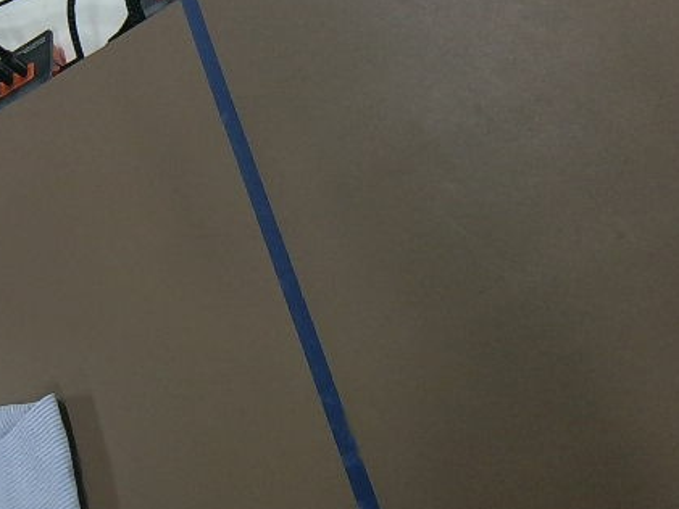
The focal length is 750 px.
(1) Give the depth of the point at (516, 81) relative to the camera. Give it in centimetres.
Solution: Depth: 37 centimetres.
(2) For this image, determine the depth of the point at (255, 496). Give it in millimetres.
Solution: Roughly 380 millimetres from the viewpoint.
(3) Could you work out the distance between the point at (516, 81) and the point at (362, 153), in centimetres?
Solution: It's about 8 centimetres.
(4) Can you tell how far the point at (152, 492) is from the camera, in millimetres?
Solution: About 398 millimetres from the camera.
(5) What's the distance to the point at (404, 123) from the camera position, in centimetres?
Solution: The depth is 39 centimetres.
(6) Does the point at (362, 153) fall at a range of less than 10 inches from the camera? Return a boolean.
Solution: false
